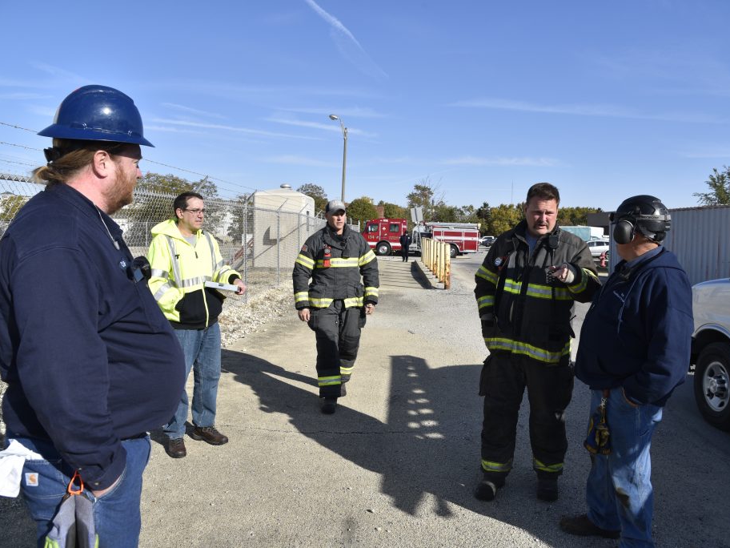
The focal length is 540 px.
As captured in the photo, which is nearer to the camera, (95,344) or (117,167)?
(95,344)

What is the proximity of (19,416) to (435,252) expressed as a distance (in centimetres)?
1716

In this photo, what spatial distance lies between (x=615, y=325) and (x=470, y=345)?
5507mm

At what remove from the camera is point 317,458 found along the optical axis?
426 cm

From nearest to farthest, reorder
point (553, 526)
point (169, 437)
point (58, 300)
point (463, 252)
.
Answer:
1. point (58, 300)
2. point (553, 526)
3. point (169, 437)
4. point (463, 252)

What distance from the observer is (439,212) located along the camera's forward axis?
6063cm

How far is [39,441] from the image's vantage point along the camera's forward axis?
1.74 meters

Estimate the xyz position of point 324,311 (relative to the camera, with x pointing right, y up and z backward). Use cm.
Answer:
(-40, -37, -536)

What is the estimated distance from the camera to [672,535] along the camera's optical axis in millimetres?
3171

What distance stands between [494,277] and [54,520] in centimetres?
294

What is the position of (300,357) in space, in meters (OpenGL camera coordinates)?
(-0.88, -1.14, -7.42)

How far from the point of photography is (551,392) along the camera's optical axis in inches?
138

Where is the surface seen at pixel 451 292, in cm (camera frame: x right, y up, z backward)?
(244, -50, -1506)

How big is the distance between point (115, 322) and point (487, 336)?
2.62m

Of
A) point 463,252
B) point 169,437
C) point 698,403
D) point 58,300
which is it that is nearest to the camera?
point 58,300

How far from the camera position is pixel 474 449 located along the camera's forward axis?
14.5 ft

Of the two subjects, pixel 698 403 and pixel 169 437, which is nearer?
pixel 169 437

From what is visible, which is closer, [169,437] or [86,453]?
[86,453]

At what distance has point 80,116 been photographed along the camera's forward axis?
1.83m

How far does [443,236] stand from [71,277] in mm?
35128

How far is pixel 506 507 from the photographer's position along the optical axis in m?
3.50

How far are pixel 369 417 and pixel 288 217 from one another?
51.4ft

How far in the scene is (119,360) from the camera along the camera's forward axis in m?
1.74
